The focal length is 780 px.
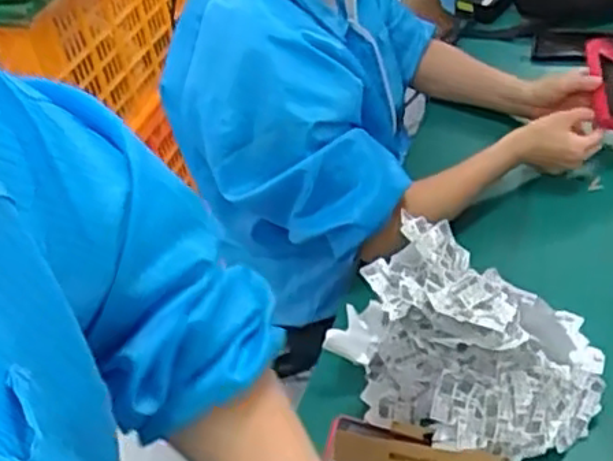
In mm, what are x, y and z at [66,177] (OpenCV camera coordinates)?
(-111, -25, 363)

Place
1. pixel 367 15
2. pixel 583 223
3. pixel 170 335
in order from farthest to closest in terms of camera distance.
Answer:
pixel 367 15 > pixel 583 223 > pixel 170 335

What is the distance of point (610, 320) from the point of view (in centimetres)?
82.2

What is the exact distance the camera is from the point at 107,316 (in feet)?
1.38

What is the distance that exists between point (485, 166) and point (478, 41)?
17.91 inches

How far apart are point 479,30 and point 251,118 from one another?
0.64 metres

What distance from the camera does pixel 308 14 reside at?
0.99 meters

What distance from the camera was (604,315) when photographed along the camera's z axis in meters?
0.83

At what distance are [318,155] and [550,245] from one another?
0.29 m

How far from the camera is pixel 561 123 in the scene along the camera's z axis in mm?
984

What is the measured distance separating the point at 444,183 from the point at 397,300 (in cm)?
37.1

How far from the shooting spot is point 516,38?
4.316 feet

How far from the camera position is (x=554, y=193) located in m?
1.00

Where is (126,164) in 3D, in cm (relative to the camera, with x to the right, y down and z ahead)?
(-10.0, -3.7, 43.6)

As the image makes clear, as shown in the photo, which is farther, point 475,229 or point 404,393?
point 475,229

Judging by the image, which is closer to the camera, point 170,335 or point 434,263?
point 170,335

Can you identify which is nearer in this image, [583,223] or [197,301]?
[197,301]

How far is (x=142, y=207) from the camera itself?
1.453 ft

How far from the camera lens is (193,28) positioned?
3.426 feet

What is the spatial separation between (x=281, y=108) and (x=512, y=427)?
44.6 cm

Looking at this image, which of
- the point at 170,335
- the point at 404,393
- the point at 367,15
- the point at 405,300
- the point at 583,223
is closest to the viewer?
the point at 170,335

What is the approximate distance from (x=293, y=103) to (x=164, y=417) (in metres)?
0.53

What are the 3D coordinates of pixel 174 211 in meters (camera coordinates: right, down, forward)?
(-0.076, -0.011, 0.452)
